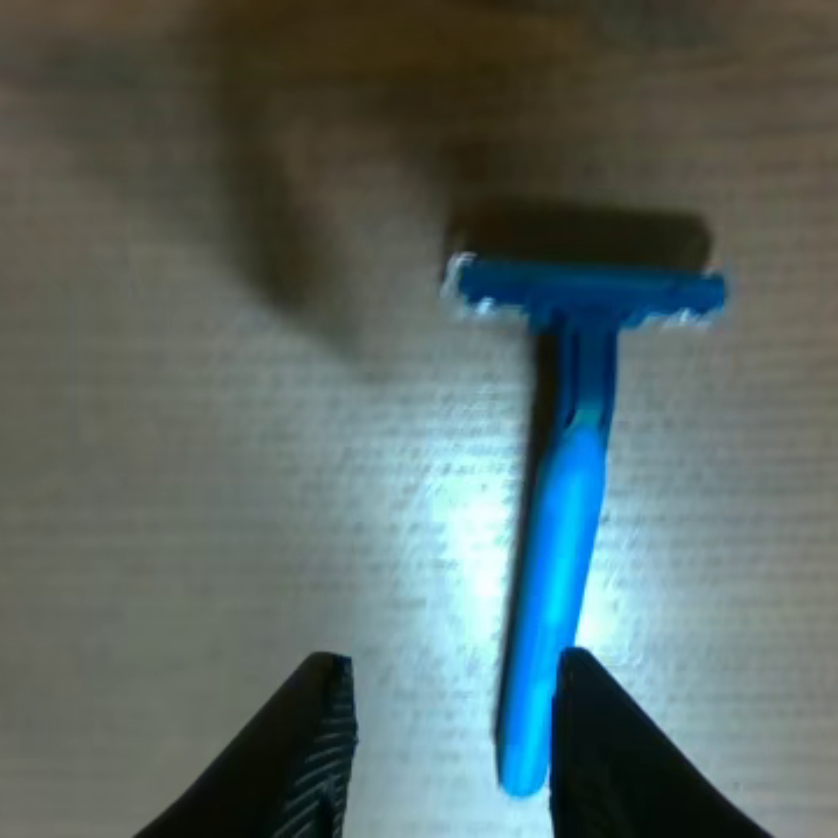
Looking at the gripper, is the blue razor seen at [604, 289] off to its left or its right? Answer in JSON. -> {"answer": "right"}
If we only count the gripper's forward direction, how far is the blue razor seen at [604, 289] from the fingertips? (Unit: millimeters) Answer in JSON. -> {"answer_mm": 40}
